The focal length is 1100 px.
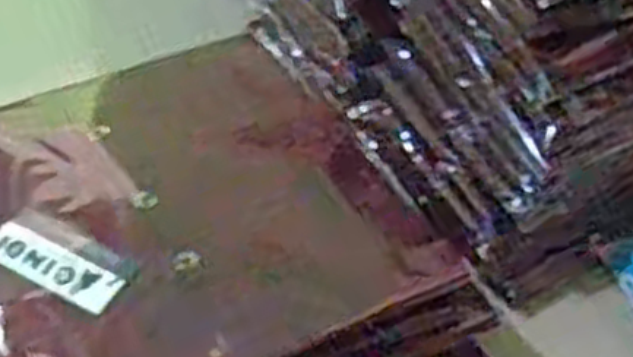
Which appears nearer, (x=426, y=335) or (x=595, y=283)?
(x=426, y=335)

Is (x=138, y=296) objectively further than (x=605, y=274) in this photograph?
No

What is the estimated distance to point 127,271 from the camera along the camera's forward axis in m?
0.612

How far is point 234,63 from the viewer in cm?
75.6

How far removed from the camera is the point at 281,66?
2.465ft

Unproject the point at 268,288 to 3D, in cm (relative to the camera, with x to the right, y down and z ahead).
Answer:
(-2.7, 6.2, 62.1)

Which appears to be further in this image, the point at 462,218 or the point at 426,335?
the point at 462,218

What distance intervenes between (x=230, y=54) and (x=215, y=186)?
0.458ft

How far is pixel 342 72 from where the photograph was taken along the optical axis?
2.652 ft

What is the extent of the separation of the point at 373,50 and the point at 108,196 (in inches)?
9.09

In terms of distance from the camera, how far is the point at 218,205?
0.651m

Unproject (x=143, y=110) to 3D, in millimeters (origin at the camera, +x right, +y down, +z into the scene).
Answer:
(-112, -44, 709)

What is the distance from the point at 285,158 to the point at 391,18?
143 millimetres

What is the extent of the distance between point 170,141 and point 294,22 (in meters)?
0.215

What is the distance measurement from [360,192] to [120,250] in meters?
0.146

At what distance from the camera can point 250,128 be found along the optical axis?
69.2cm

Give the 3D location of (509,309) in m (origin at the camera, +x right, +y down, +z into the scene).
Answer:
(0.122, 0.083, 0.702)

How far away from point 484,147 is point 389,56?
112mm

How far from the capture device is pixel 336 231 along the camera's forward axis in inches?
25.11

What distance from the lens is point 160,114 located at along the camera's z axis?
2.302ft

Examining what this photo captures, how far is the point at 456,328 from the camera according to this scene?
623mm
